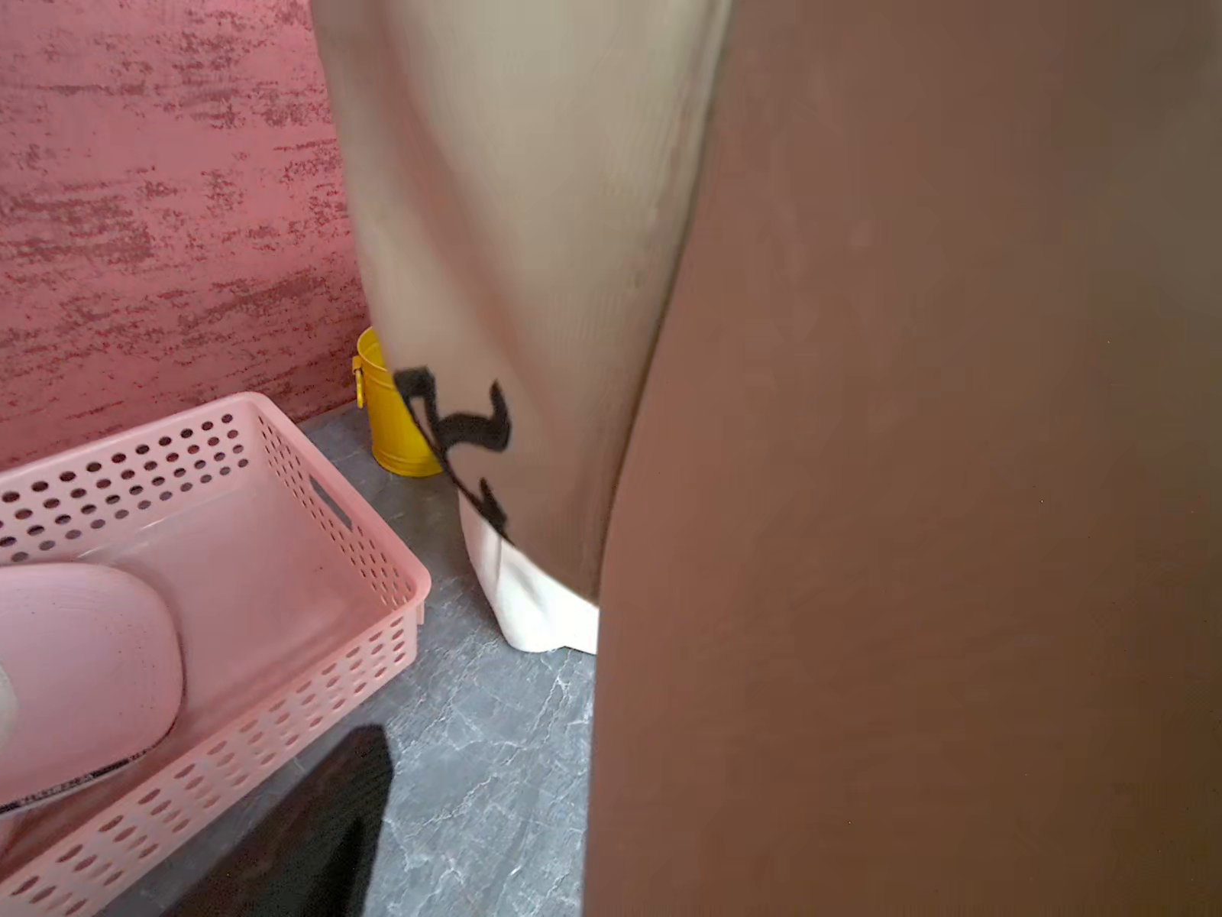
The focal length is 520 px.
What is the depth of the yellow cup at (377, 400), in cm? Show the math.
Physical size ≈ 12.2 cm
Endpoints: (356, 355), (415, 477)
Size in pixels = √((415 - 356)² + (477 - 355)²) = 136 px
Depth = focal length · physical size / size in pixels = 520 · 12.2 / 136 = 46.6 cm
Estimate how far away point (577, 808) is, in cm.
33.6
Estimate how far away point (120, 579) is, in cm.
35.1
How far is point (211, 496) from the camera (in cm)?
44.5
